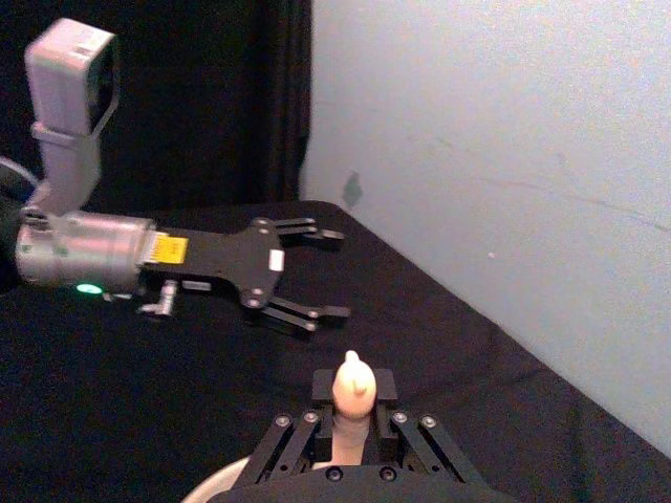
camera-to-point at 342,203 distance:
32 in
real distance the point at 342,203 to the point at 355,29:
12 in
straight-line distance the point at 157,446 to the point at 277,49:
30 in
